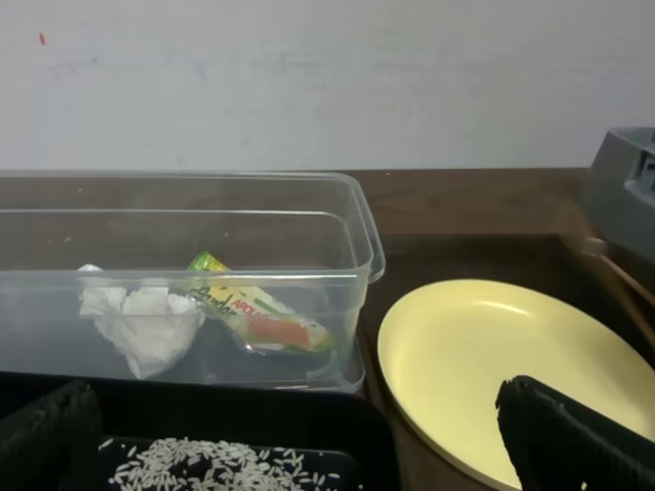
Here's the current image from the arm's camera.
Input: what's the forward distance to the yellow plate located at 474,333 from the fingertips along the approach axis
Report lengths in metres. Just the number.
Output: 0.210
Input: Along the approach axis only, how far from the fingertips to the white tissue located at 149,321? Report lengths in metres. Just the number.
Output: 0.142
Input: State whether the white tissue located at 149,321 appears left or right of the gripper.
Output: left
Input: does the tool need to go right to center on the yellow plate located at 474,333
Output: Yes
